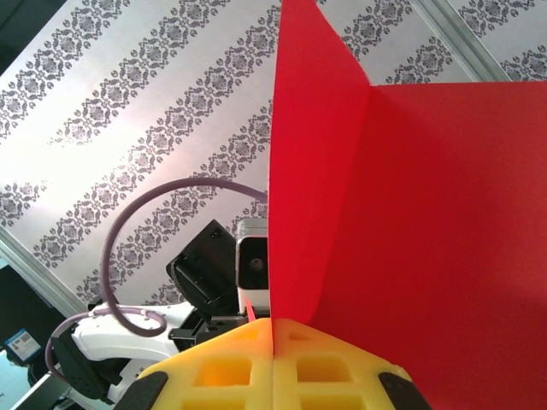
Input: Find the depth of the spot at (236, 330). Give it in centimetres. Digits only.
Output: 8.2
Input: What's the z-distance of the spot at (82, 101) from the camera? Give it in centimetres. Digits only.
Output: 72.6
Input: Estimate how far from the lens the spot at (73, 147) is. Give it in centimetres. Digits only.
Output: 73.4
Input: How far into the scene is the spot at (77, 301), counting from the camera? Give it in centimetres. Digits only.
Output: 77.1
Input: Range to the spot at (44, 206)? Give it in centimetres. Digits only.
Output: 74.9
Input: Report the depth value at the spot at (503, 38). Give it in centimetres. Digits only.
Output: 70.0
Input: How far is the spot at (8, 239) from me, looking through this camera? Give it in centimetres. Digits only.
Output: 76.1
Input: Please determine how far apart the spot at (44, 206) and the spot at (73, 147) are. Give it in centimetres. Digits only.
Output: 15.1
